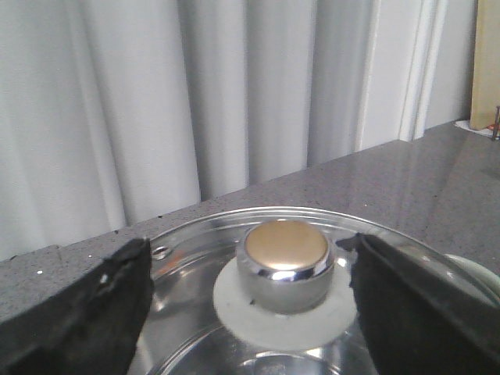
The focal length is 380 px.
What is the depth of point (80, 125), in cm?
45.8
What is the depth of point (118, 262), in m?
0.09
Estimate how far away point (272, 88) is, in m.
0.62
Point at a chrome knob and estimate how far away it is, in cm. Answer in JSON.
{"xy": [283, 255], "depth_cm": 16.7}
